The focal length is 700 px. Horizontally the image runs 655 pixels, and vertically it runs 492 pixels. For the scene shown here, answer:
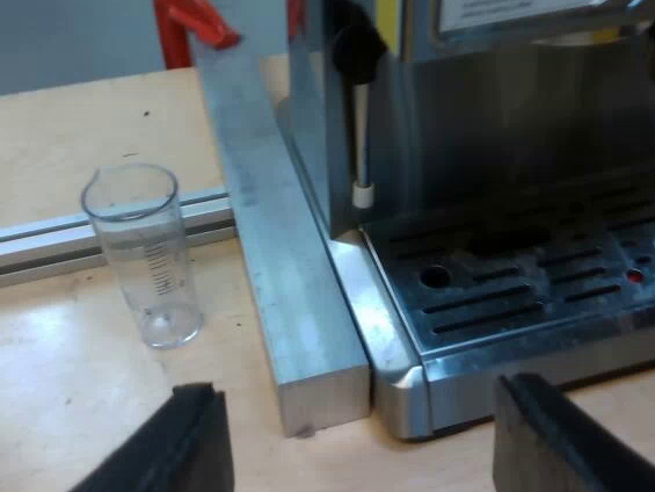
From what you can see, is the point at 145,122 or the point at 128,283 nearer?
the point at 128,283

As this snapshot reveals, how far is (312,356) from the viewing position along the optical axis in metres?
0.385

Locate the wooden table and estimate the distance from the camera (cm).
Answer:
(44, 374), 45.1 cm

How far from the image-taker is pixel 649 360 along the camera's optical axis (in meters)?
0.407

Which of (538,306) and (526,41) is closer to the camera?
(526,41)

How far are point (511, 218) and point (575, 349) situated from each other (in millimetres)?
105

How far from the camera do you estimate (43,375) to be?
45.0cm

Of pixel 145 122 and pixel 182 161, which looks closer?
pixel 182 161

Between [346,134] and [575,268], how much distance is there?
15.8cm

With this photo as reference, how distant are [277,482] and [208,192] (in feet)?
0.773

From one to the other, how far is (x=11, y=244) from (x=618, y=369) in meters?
0.415

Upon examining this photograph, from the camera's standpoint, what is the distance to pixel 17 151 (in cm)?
63.8

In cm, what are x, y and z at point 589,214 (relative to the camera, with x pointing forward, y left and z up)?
(45.4, -16.9, 2.1)

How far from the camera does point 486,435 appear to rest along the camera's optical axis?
1.316ft

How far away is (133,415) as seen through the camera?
1.391 ft

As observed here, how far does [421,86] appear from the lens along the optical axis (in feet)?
1.316

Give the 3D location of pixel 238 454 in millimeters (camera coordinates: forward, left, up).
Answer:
(400, 51, -119)

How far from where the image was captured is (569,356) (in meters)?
0.385

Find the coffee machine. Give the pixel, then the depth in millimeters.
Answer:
(519,153), 452 millimeters
